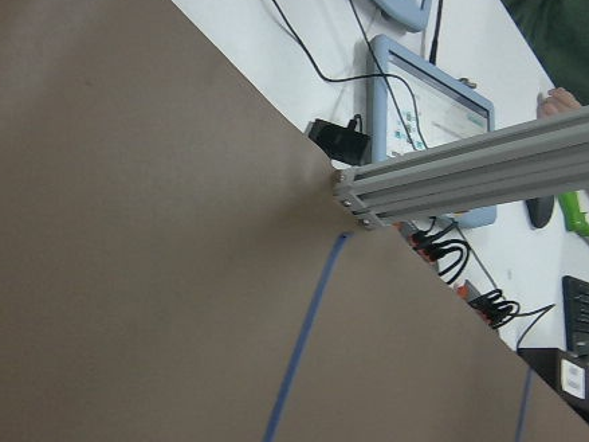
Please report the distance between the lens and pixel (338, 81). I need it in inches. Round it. roughly 33 inches
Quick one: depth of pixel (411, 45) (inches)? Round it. roughly 38 inches
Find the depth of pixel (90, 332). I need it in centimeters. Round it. roughly 43 centimeters
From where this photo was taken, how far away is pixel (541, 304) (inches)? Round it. roughly 45 inches
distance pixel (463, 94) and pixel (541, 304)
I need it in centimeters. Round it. roughly 42 centimeters
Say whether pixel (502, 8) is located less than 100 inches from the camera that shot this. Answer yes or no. yes
